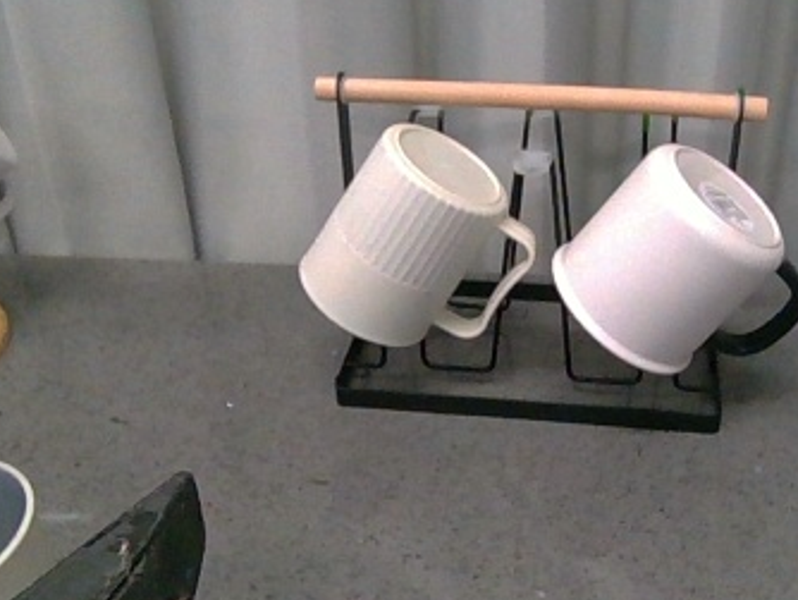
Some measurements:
Please find the distance between the cup at (419, 211) and the gripper's fingertips. Report lengths in centimetres.
37.9 cm
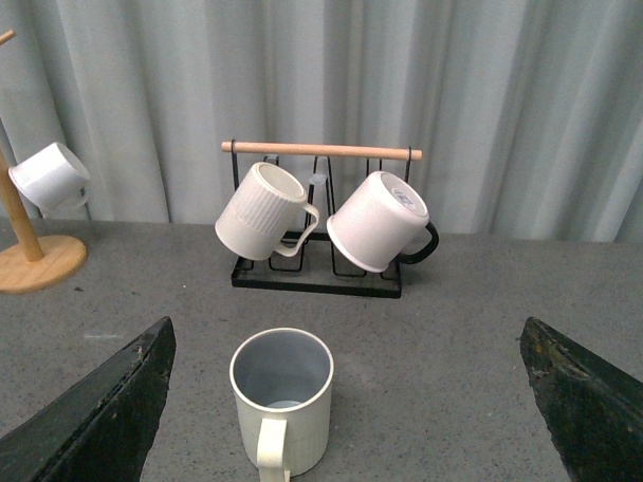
Please find the distance between the small white mug at (383, 215) and the gripper's fingertips. Report lengths in centimetres.
36.8 cm
